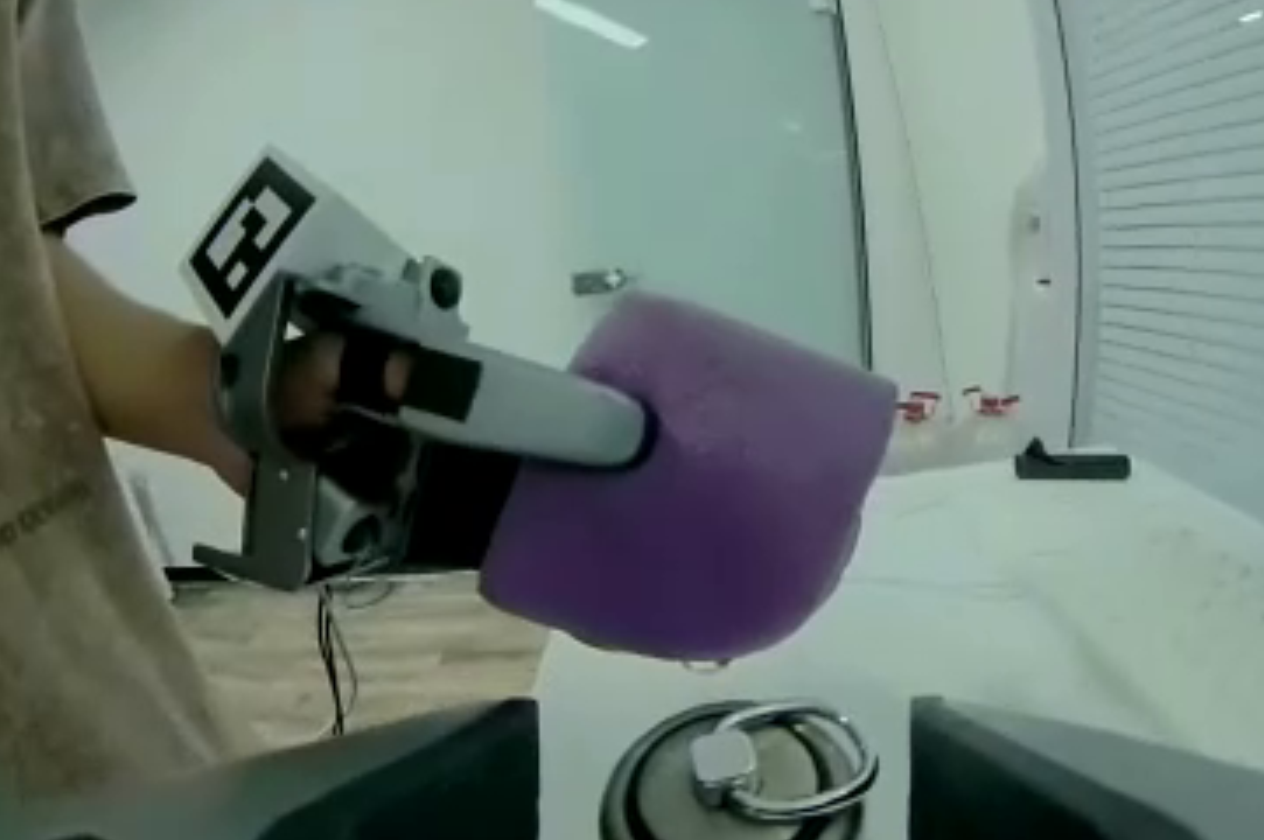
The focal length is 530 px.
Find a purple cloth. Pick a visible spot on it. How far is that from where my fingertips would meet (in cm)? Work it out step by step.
Where the fingertips would meet: at (676, 699), depth ≈ 10.7 cm
Purple cloth: at (702, 551), depth ≈ 15.9 cm
Forward = object depth - fingertip depth = 15.9 - 10.7 = 5.2 cm
Right of the fingertips ≈ 0.5 cm
Down from the fingertips ≈ -2.2 cm
Total distance = sqrt(forward^2 + right^2 + down^2) = sqrt(5.2^2 + 0.5^2 + (-2.2)^2) = 5.7 cm
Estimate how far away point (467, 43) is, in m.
1.351
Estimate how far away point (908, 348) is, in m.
1.787
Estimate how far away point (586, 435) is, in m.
0.156
